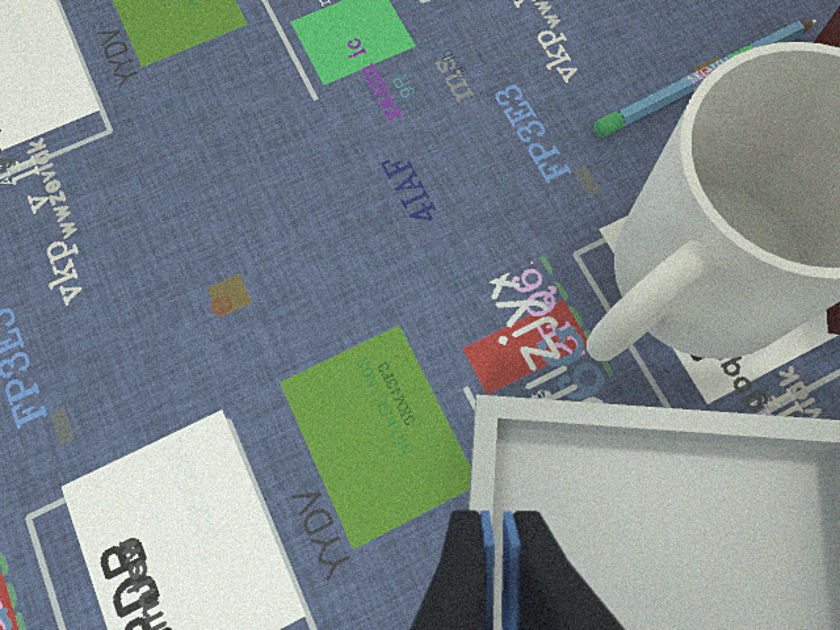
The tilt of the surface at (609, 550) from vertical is 90°.
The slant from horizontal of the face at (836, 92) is 90°.
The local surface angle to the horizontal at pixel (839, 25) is 90°.
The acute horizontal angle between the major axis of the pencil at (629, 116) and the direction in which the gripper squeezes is 30°.
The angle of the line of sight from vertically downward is 18°.
